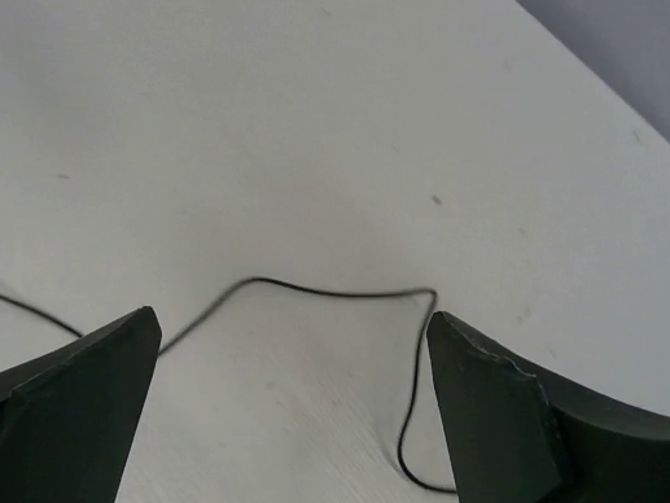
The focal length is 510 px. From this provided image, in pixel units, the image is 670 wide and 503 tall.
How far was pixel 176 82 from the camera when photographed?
1.417 ft

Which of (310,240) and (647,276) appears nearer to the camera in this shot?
(310,240)

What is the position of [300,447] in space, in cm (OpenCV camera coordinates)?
(-2.3, 13.2, 33.5)

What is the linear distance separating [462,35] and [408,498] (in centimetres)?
40.9

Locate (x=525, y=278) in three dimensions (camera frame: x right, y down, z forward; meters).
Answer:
(0.150, 0.021, 0.404)

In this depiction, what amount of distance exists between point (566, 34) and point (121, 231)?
45.4cm

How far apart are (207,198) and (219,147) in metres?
0.05

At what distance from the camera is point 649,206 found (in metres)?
0.45

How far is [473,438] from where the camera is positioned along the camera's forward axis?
111mm

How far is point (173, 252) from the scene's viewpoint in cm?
37.4

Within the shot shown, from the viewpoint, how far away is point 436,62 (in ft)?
1.56

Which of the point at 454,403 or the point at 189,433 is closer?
the point at 454,403

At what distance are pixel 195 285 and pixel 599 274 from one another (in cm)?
31.9

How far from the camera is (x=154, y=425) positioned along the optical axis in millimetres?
328

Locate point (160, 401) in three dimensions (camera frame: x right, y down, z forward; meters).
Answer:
(-0.118, 0.101, 0.334)

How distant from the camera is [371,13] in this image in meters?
0.49

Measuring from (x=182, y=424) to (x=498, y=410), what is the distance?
28.2 centimetres

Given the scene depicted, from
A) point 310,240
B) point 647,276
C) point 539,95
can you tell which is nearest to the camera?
point 310,240

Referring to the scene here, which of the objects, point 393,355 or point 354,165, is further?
point 354,165

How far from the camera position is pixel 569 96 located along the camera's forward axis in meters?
0.48

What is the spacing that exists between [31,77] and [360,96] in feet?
0.92

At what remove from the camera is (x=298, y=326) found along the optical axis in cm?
36.6

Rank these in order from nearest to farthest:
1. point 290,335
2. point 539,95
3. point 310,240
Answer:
point 290,335
point 310,240
point 539,95
